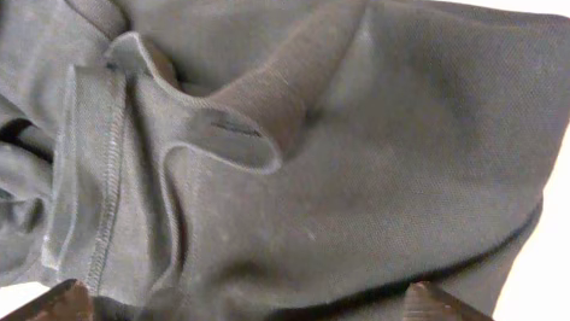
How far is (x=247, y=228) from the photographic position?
0.16 m

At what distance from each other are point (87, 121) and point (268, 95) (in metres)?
0.08

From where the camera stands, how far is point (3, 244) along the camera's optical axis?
0.21m

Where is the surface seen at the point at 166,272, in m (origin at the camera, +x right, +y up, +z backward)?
(-0.052, -0.048, -0.166)

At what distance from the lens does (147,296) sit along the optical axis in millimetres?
170

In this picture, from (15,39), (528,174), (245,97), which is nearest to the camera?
(245,97)

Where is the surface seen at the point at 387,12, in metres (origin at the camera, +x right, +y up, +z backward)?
(0.038, 0.055, -0.150)

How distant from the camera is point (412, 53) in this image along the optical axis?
152 mm

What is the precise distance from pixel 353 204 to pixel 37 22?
0.548ft

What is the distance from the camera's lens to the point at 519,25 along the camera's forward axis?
147mm

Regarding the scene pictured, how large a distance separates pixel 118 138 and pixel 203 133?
0.124 ft

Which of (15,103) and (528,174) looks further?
(15,103)

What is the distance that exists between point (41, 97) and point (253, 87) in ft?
0.37

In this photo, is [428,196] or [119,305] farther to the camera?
[119,305]

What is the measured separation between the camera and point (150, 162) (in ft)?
0.53

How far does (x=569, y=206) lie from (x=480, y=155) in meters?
0.05

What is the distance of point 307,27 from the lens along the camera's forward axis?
0.493 ft

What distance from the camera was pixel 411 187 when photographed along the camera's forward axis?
15.6cm

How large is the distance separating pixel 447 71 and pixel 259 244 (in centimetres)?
9.8

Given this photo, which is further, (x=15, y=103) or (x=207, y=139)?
(x=15, y=103)

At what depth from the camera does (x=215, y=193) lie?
0.525 feet

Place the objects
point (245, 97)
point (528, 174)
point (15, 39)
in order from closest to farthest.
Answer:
point (245, 97) → point (528, 174) → point (15, 39)

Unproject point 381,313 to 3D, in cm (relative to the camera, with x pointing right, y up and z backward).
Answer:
(3.9, -6.2, -16.4)
